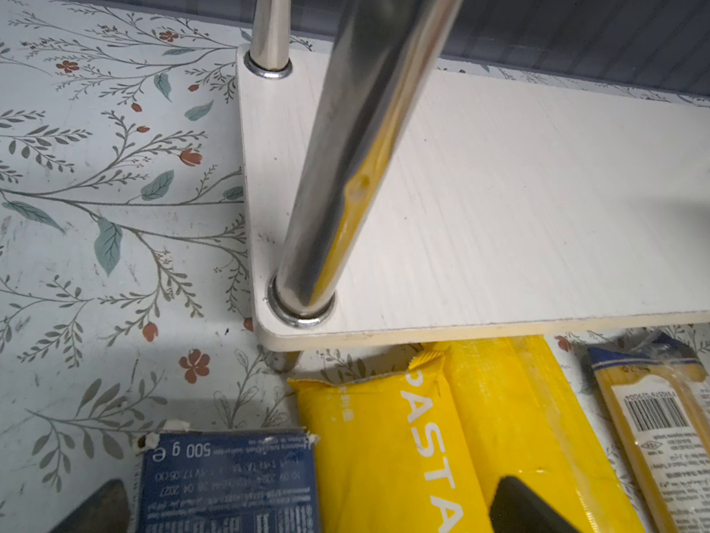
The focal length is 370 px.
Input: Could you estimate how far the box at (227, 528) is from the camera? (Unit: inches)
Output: 5.2 in
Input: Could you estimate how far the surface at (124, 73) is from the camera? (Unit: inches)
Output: 11.3 in
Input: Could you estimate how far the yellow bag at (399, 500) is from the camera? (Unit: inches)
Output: 6.4 in
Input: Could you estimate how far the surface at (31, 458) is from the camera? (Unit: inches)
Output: 5.7 in
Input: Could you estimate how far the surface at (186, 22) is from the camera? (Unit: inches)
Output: 13.6 in
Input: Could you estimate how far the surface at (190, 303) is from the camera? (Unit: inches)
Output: 8.2 in
